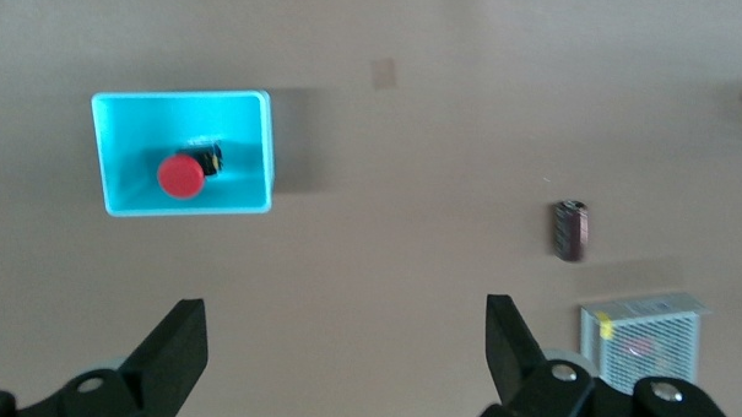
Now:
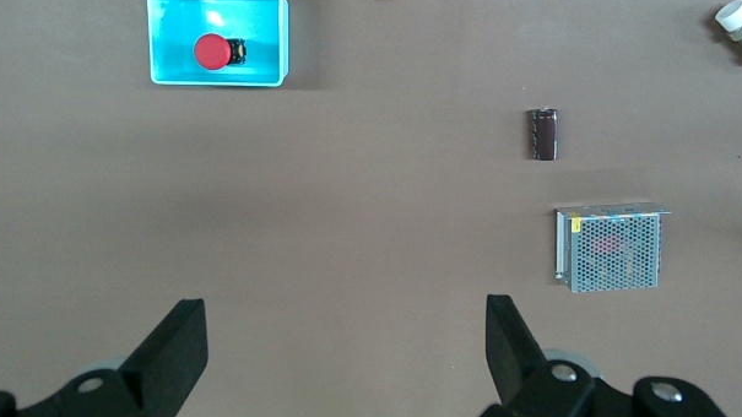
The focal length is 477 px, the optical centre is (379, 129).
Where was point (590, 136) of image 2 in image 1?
[618, 226]
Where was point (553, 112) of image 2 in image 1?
[580, 207]
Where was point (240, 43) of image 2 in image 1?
[215, 153]
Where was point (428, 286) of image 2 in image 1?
[442, 393]
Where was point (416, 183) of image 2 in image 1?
[426, 288]
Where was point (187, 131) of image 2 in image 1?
[155, 247]
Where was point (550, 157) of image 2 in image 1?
[575, 253]
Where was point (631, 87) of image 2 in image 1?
[663, 171]
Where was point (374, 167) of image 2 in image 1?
[379, 274]
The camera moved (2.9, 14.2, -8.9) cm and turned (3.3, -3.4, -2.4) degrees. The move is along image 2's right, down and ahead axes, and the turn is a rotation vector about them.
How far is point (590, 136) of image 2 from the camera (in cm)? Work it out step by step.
Same point in image 1: (618, 226)
Lens distortion: small
Corrected for the turn = (618, 226) rotated by (-3.3, 3.4, 2.4) degrees = (653, 270)
Parallax in y = 270 - 136 = 134 px
Pixels from centre = 270 - 129 = 141 px
Depth = (focal length * move down - pixels from centre * move ahead) / parallax = (477 * 14.2 - 141 * (-8.9)) / 134 = (6773.4 - (-1254.9)) / 134 = 8028.3 / 134 = 59.9 cm
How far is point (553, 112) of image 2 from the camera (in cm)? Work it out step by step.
Same point in image 1: (580, 207)
Lens distortion: small
Corrected for the turn = (580, 207) rotated by (-3.3, 3.4, 2.4) degrees = (613, 247)
Parallax in y = 247 - 112 = 135 px
Pixels from centre = 247 - 129 = 118 px
Depth = (focal length * move down - pixels from centre * move ahead) / parallax = (477 * 14.2 - 118 * (-8.9)) / 135 = (6773.4 - (-1050.2)) / 135 = 7823.6 / 135 = 58.0 cm
